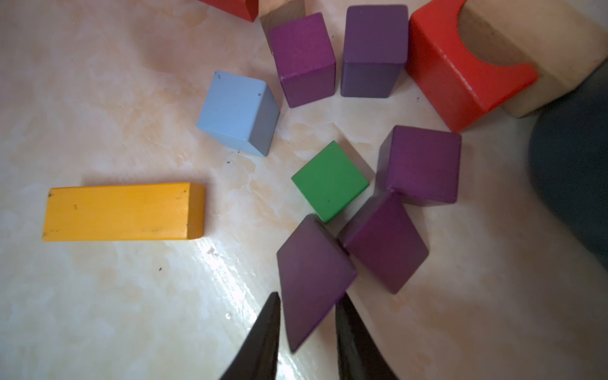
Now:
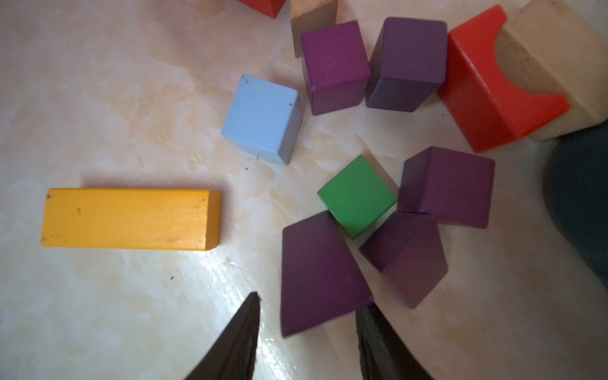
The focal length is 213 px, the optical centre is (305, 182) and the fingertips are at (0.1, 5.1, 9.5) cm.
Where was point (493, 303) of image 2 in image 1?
[478, 286]
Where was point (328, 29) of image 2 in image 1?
[294, 23]
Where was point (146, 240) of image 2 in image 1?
[133, 231]
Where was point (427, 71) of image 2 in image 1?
[390, 53]
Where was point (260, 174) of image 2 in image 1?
[241, 166]
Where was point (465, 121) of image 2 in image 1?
[438, 102]
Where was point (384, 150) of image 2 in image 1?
[360, 137]
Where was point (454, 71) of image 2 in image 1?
[421, 52]
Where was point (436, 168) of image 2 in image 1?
[400, 145]
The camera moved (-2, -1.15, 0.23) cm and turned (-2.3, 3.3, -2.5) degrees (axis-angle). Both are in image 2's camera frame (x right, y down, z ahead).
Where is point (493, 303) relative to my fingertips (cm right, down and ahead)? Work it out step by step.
Match in image 1: (478, 286)
Lens distortion: small
With the camera's turn undone = (478, 286) rotated by (2.3, -3.3, 2.5) degrees = (451, 278)
Disparity in x = 451 - 493 = -42 px
Pixels from centre = 451 - 305 = 146 px
Depth = (focal length * move right - pixels from centre * move ahead) / disparity = (213 * (-2) - 146 * 0.23) / (-42) = (-426 - 33.58) / (-42) = -459.58 / (-42) = 10.9 cm
Right of the camera ≈ 9.6 cm
Down from the camera ≈ 5.7 cm
Offset = (right, down, depth) - fingertips = (9.6, 5.7, 10.9) - (0.1, 5.1, 9.5) = (9.5, 0.6, 1.4) cm
Between the fingers? no
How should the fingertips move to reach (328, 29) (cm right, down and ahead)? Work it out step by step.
Match in image 1: (294, 23)
Lens distortion: small
With the camera's turn undone = (294, 23) rotated by (2.3, -3.3, 2.5) degrees = (289, 8)
Disparity in x = 289 - 328 = -39 px
Pixels from centre = 289 - 305 = -16 px
Depth = (focal length * move right - pixels from centre * move ahead) / disparity = (213 * (-2) - (-16) * 0.23) / (-39) = (-426 - (-3.68)) / (-39) = -422.32 / (-39) = 10.8 cm
Right of the camera ≈ 1.2 cm
Down from the camera ≈ -7.2 cm
Offset = (right, down, depth) - fingertips = (1.2, -7.2, 10.8) - (0.1, 5.1, 9.5) = (1.1, -12.3, 1.3) cm
Between the fingers? no
